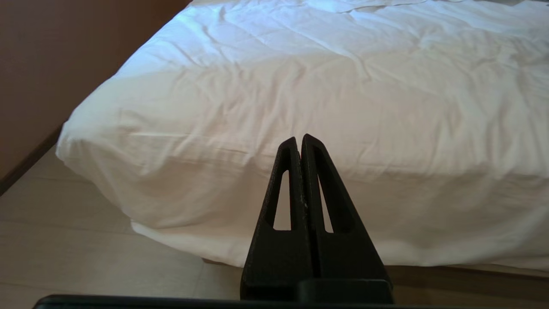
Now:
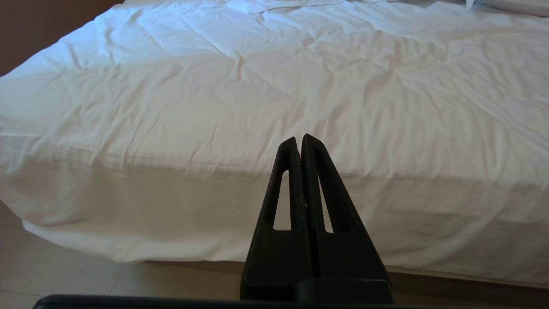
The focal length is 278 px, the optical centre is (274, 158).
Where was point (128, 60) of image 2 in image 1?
[244, 58]
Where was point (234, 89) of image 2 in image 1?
[374, 88]
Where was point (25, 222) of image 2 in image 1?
[135, 224]
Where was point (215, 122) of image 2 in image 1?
[374, 122]
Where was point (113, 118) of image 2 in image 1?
[262, 117]
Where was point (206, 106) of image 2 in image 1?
[356, 105]
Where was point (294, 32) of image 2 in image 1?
[396, 31]
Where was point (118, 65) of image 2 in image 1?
[236, 63]
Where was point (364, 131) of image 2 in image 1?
[537, 132]
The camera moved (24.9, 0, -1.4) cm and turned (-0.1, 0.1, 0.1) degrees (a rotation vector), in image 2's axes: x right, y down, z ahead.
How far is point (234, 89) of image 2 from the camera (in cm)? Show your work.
Same point in image 1: (374, 88)
Lens distortion: small
Without the rotation = (374, 88) rotated by (0.1, -0.1, -0.1) degrees = (373, 87)
Shift in x = 373 - 234 = 139 px
Pixels from centre = 373 - 274 = 99 px
Depth = (focal length * move right - pixels from centre * move ahead) / shift = (278 * 24.9 - 99 * (-1.4)) / 139 = (6922.2 - (-138.6)) / 139 = 7060.8 / 139 = 50.8 cm
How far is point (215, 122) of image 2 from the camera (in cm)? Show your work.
Same point in image 1: (374, 122)
Lens distortion: small
Without the rotation = (374, 122) rotated by (0.1, -0.1, -0.1) degrees = (373, 121)
Shift in x = 373 - 215 = 158 px
Pixels from centre = 373 - 274 = 99 px
Depth = (focal length * move right - pixels from centre * move ahead) / shift = (278 * 24.9 - 99 * (-1.4)) / 158 = (6922.2 - (-138.6)) / 158 = 7060.8 / 158 = 44.7 cm
